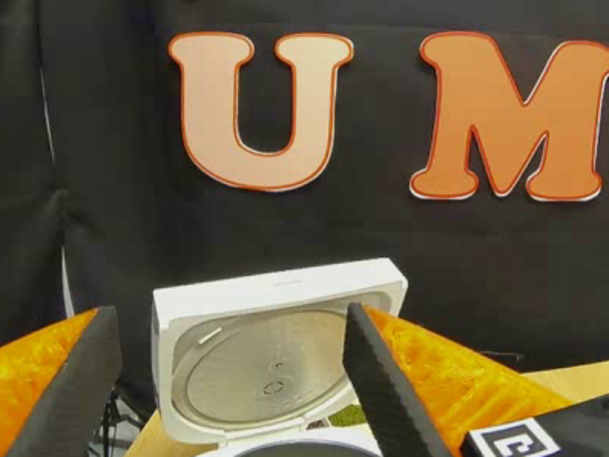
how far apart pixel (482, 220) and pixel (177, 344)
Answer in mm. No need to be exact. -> Roughly 627 mm.
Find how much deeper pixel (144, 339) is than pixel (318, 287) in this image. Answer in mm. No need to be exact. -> Roughly 601 mm.
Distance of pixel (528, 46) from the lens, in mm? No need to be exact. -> Roughly 736 mm.
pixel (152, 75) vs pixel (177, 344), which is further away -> Pixel (152, 75).
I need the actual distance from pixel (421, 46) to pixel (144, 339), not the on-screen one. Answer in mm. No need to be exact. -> Roughly 872 mm.
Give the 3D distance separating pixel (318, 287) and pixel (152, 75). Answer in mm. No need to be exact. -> Roughly 627 mm.
